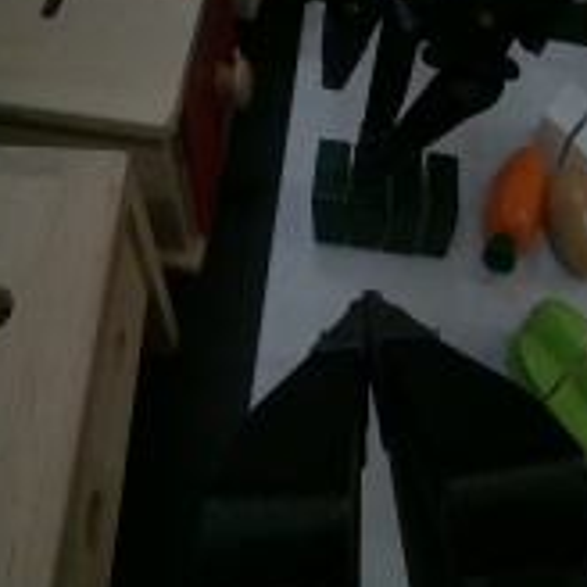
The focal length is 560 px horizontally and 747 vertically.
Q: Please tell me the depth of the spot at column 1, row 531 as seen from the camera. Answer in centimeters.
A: 17.7 centimeters.
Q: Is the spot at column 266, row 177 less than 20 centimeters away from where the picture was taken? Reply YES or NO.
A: NO.
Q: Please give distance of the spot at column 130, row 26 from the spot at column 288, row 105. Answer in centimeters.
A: 14.0 centimeters.
